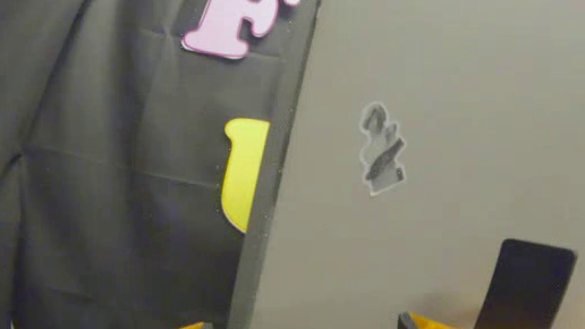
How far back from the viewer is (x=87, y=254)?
82.7 cm

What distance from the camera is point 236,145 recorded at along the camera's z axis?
0.925 metres

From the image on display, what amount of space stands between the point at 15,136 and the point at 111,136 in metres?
0.279

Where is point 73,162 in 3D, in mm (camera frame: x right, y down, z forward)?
(-586, 4, 842)

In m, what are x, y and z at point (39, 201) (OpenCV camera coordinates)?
(-0.685, 0.125, 0.804)

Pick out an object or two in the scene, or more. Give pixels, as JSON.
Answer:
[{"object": "black handle", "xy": [524, 297]}]

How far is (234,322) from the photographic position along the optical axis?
0.308 m

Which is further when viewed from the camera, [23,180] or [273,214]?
[23,180]

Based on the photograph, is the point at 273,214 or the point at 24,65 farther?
the point at 24,65

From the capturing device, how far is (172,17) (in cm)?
94.3

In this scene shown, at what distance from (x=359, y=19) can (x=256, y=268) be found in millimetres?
256

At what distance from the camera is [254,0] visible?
0.987 m

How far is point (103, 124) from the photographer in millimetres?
874

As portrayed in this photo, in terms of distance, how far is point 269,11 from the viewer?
978 mm

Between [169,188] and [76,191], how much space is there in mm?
261

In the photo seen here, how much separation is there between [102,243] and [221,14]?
80.1 centimetres

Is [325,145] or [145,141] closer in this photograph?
[325,145]

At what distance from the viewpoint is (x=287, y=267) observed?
282 millimetres
